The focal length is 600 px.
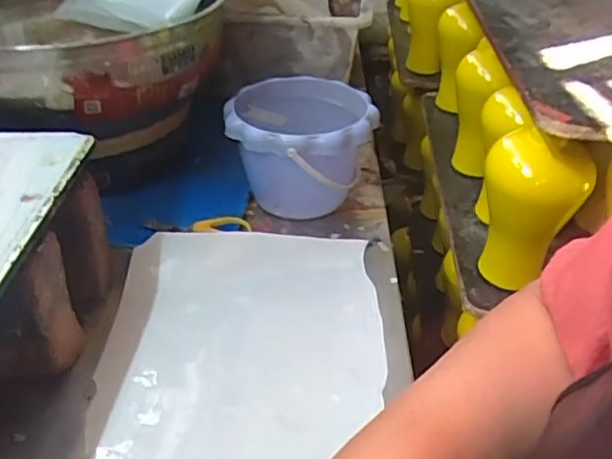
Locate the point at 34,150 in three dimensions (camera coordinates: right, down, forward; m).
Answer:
(-0.225, -0.066, 0.497)

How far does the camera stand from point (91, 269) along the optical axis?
1.706ft

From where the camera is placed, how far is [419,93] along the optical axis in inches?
49.77

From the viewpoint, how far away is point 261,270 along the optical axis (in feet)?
1.869

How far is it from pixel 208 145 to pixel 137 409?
13.57 inches

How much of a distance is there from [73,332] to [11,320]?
0.058 m

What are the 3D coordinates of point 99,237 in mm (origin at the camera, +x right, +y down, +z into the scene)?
(-183, 7, 533)

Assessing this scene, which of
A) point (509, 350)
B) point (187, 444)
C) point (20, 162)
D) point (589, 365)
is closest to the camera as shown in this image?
point (589, 365)

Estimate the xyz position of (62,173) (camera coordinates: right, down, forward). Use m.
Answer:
(-0.187, -0.043, 0.460)

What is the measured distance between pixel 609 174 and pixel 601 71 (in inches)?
4.17

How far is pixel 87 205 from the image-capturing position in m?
0.496

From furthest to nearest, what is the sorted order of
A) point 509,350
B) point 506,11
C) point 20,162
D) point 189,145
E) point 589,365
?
point 506,11 > point 189,145 > point 20,162 > point 509,350 > point 589,365

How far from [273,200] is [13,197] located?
0.951 ft

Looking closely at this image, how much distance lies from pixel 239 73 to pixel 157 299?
0.479 metres

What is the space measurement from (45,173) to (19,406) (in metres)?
0.175

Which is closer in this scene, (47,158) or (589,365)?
(589,365)

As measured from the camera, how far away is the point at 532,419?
1.015 ft

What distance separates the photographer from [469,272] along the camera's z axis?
2.278 ft

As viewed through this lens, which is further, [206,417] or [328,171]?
[328,171]

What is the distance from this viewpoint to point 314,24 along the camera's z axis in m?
0.769

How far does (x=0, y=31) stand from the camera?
0.804 m

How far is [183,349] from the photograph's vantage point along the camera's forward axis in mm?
490

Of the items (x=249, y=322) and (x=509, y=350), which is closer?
(x=509, y=350)
